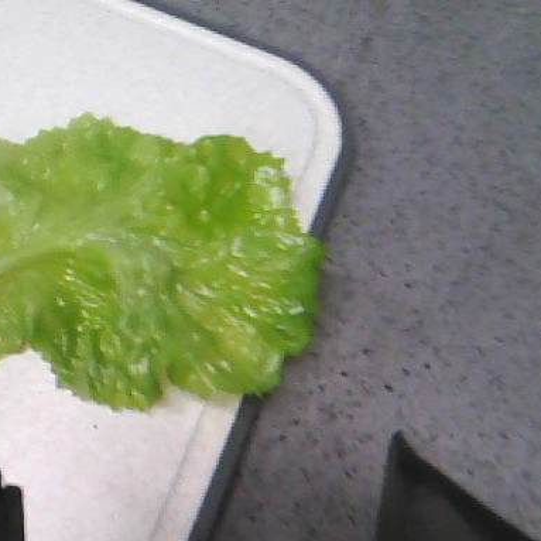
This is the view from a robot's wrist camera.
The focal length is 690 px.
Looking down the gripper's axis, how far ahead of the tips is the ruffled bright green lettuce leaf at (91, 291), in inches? 4.4 in forward.
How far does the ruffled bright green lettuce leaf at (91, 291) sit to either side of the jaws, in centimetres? 3.4 cm left.
